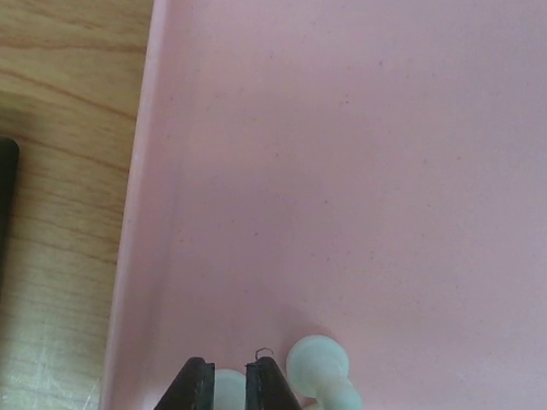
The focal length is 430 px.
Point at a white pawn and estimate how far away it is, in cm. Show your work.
Position in the image: (317, 362)
Endpoints: (293, 348), (361, 402)
Size in pixels = √((361 − 293)² + (402 − 348)²) = 87 px
Physical size ≈ 2.1 cm
Depth = focal length × physical size / size in pixels = 430 × 2.1 / 87 = 10.4 cm
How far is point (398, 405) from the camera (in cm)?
11.5
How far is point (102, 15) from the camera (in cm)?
9.7
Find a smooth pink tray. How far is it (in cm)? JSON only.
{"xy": [355, 168], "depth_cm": 10.5}
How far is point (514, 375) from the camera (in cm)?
11.8
